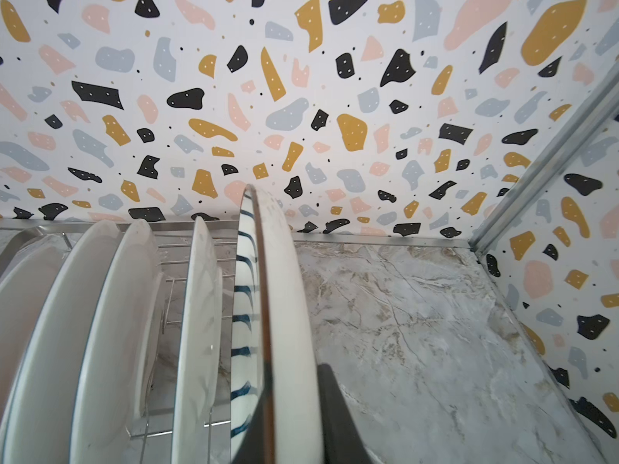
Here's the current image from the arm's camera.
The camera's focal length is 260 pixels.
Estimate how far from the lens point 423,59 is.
13.2 inches.
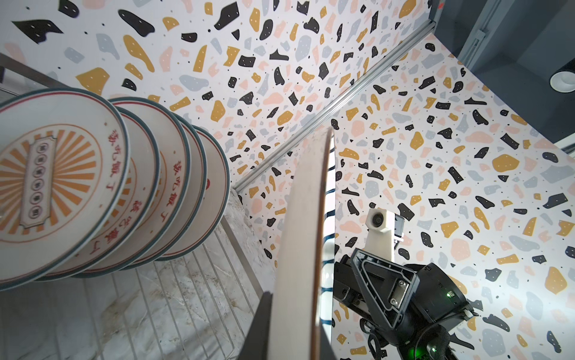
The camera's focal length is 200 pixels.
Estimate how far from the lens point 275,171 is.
34.3 inches.
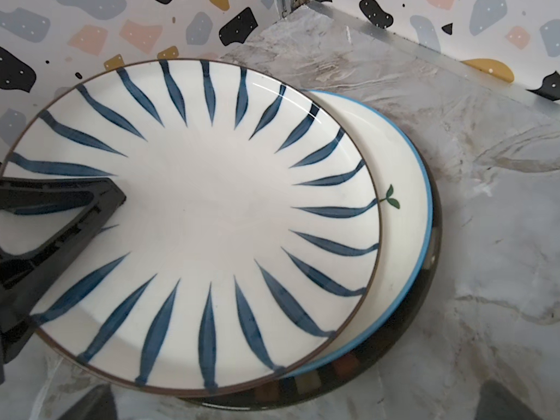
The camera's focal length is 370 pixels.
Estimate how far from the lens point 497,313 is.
8.1 inches.
